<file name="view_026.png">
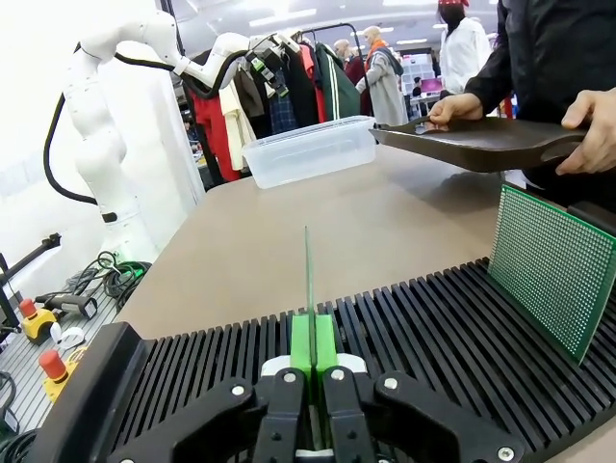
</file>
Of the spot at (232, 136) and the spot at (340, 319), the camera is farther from the spot at (232, 136).
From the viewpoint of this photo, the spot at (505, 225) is twenty-three centimetres away.
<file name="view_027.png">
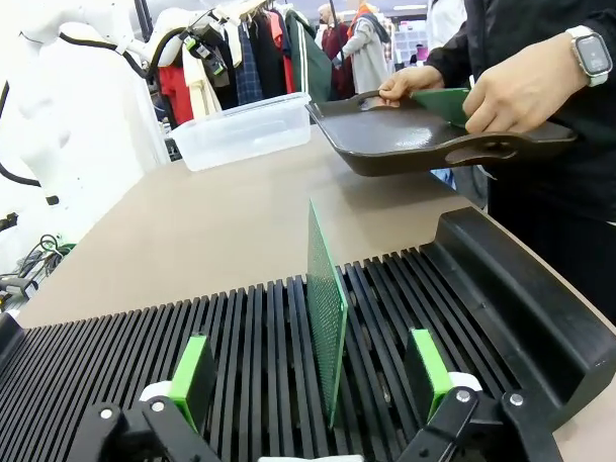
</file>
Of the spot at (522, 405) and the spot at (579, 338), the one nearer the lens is the spot at (522, 405).
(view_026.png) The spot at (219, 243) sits fifty-two centimetres from the camera.
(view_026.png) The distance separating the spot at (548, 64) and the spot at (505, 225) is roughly forty-three centimetres.
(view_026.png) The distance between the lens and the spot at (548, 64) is forty-three centimetres.
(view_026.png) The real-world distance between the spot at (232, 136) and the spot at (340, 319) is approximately one hundred eighty-six centimetres.
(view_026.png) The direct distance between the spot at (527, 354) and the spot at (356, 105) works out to one hundred eighty-eight centimetres.
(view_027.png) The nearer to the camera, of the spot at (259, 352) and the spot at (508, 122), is the spot at (259, 352).
